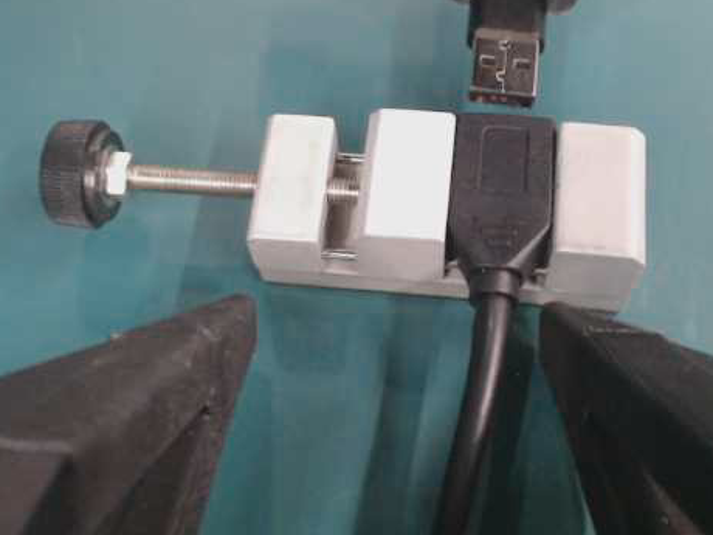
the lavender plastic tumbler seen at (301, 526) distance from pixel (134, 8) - Can't see any lavender plastic tumbler
range to the female connector - 157 mm
